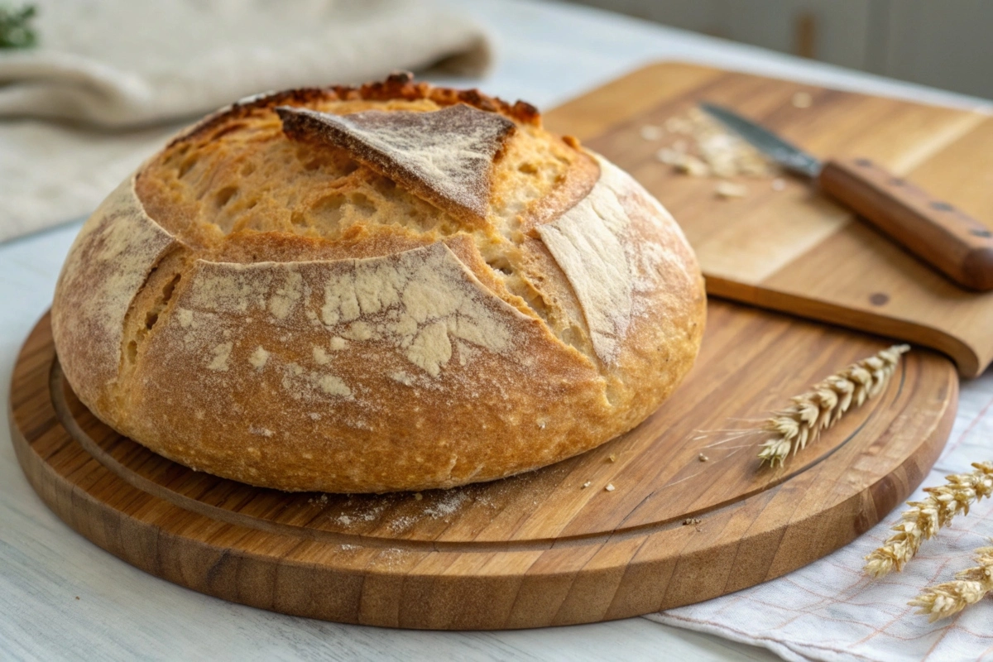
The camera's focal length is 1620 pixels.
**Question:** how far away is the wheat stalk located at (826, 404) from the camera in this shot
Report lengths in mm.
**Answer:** Approx. 596 mm.

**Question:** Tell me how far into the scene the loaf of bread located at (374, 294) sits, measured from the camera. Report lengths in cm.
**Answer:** Approx. 54 cm.

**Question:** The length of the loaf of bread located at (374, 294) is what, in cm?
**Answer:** Approx. 22 cm.

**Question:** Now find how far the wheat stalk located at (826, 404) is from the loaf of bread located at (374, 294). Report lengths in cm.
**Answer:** Approx. 18 cm.

